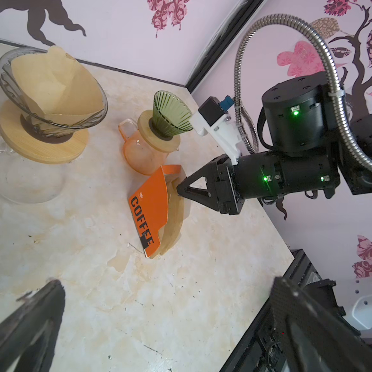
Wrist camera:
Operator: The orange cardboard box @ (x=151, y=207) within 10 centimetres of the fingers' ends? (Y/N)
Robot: N
